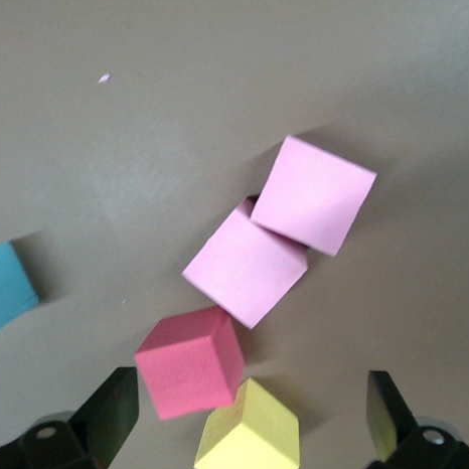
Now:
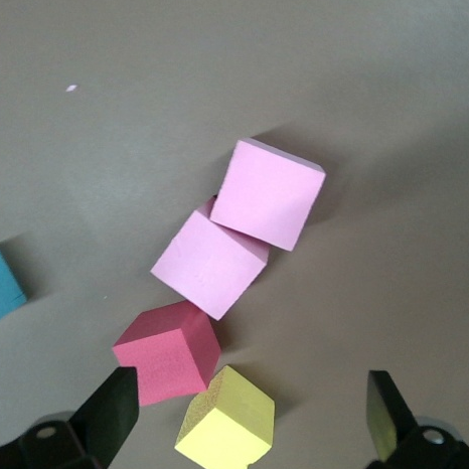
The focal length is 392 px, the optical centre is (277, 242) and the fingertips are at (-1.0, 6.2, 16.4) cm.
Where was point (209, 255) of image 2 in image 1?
[246, 258]
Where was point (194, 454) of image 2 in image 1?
out of view
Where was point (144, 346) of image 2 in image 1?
[169, 354]
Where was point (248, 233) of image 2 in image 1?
[290, 236]
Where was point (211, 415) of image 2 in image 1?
[236, 431]
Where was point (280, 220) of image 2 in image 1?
[325, 222]
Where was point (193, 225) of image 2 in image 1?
[231, 225]
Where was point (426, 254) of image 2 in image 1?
[466, 264]
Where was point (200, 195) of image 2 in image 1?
[233, 196]
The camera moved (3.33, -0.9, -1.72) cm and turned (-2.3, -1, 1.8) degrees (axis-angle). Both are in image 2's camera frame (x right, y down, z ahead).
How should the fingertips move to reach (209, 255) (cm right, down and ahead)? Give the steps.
In image 1: (246, 258)
Lens distortion: small
Without the rotation = (246, 258) rotated by (2.3, 1, -1.8) degrees = (253, 243)
Disparity in x = 253 - 209 = 44 px
Pixels from centre = 253 - 277 = -24 px
Depth = (focal length · move right - pixels from centre · move ahead) / disparity = (392 · 3.33 - (-24) · (-1.72)) / 44 = (1305.36 - 41.28) / 44 = 1264.08 / 44 = 28.7 cm
Right of the camera = (x - centre x) · depth / focal length = (209 - 277) · 28.7 / 392 = -5.0 cm
Down from the camera = (y - centre y) · depth / focal length = (255 - 242) · 28.7 / 392 = 1.0 cm
From the fingertips = (right, down, depth) - fingertips = (-5.0, 1.0, 28.7) - (-1.0, 6.2, 16.4) = (-4.0, -5.2, 12.3) cm
Between the fingers? no
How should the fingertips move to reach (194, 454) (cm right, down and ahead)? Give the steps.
In image 1: out of view, so can't triangulate
Depth by eye ≈ 33.5 cm
Right of the camera ≈ -7.2 cm
Down from the camera ≈ 18.3 cm
From the fingertips = (right, down, depth) - fingertips = (-7.2, 18.3, 33.5) - (-1.0, 6.2, 16.4) = (-6.2, 12.1, 17.1) cm
Between the fingers? no
